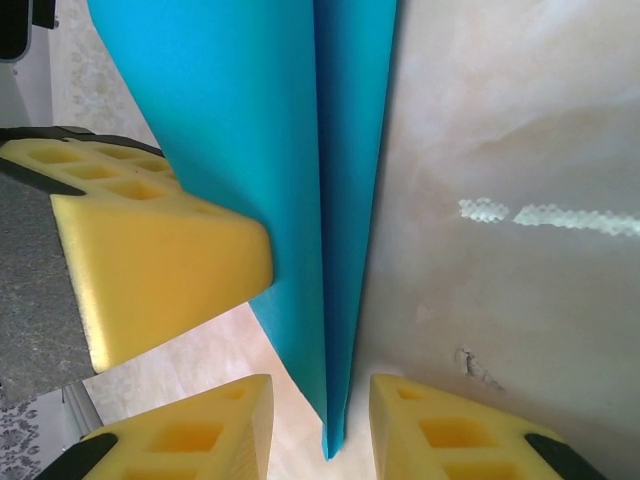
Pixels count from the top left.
**Could you estimate how far the spot at (192, 218) is from the camera?**
7.0cm

**Could you estimate how far the spot at (276, 392) is from the camera?**
13.8cm

**Could you estimate how far the spot at (437, 239) is from the camera?**
8.6cm

